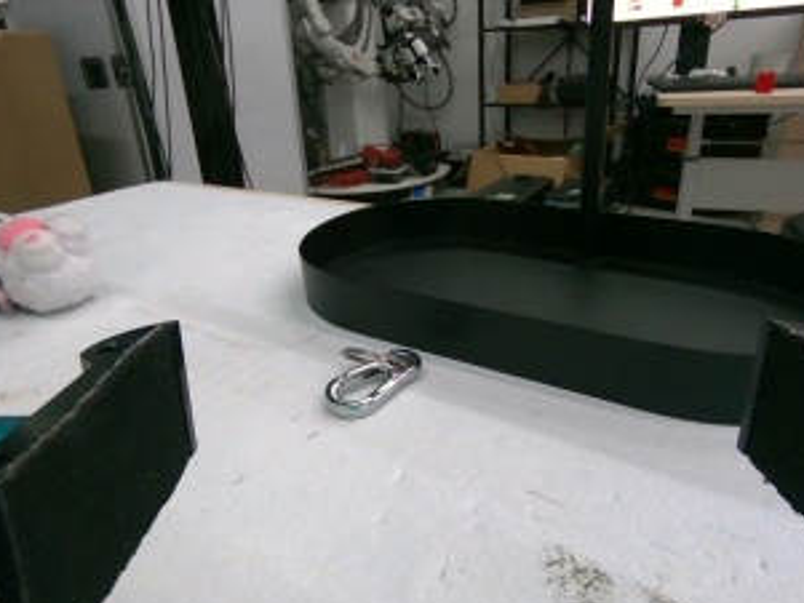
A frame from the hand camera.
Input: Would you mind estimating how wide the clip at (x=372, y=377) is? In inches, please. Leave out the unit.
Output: 1.4
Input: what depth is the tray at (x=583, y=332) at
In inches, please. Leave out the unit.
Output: 8.7
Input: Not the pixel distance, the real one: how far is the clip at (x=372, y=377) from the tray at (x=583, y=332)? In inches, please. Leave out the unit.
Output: 3.6
